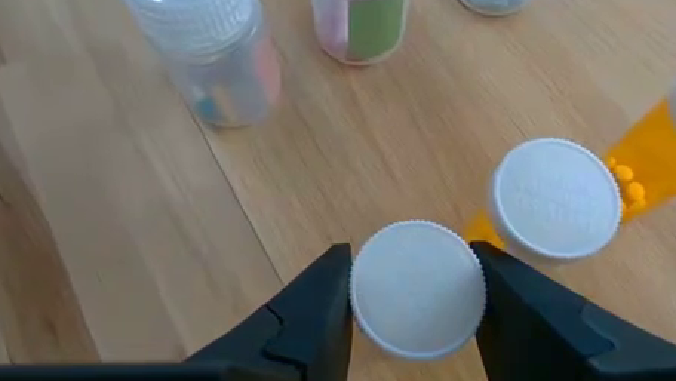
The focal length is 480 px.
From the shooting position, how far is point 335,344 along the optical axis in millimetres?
80

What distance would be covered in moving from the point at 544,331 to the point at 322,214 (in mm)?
237

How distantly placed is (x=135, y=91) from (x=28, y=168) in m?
0.08

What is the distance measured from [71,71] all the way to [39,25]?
4.8 centimetres

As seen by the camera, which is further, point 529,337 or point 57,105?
point 57,105

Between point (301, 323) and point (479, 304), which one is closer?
point (301, 323)

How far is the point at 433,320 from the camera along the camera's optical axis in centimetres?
8.9

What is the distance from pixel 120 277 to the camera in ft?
0.96

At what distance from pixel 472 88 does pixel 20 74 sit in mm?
310

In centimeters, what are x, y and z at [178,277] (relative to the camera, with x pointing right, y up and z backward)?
(-9.3, -5.1, -29.1)

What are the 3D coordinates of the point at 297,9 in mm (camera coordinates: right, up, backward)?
(-29, 132, -349)

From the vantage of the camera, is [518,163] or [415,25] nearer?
[518,163]

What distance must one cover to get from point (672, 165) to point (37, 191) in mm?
335

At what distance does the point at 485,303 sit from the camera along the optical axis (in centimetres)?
9.0

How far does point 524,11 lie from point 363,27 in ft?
0.47

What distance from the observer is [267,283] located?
0.29m

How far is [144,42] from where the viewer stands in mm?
344

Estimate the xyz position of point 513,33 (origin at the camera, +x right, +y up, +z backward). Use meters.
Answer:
(0.128, 0.114, -0.337)

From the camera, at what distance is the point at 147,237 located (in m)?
0.30

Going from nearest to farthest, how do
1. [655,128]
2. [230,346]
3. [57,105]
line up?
[230,346] → [655,128] → [57,105]

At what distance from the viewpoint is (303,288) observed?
3.22 inches

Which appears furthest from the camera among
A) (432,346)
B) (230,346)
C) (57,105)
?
(57,105)

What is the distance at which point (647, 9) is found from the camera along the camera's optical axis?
342mm
